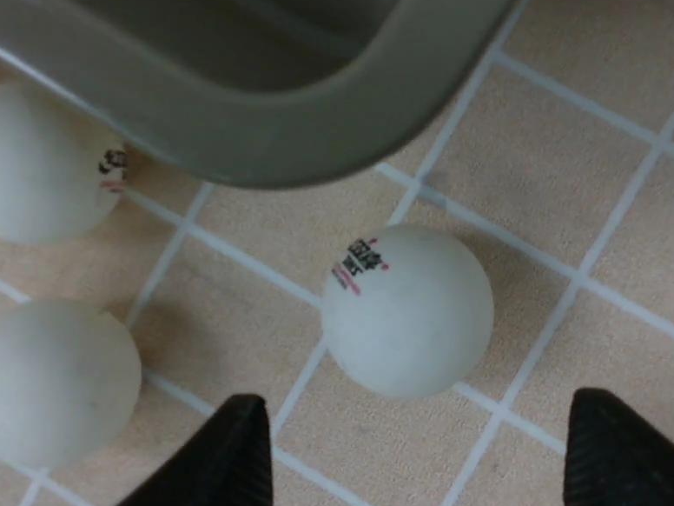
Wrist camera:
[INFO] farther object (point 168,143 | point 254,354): Point 254,354
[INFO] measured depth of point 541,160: 7.8 inches
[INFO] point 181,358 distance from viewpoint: 8.4 inches
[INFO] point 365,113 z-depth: 4.5 inches
